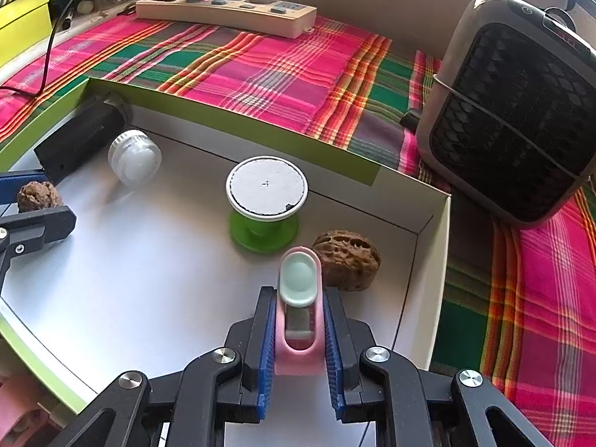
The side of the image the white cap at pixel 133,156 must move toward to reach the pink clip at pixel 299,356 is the right.
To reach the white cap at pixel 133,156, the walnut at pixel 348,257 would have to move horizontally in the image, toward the left.
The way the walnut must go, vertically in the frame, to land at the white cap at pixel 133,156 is up.
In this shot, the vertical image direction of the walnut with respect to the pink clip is up.
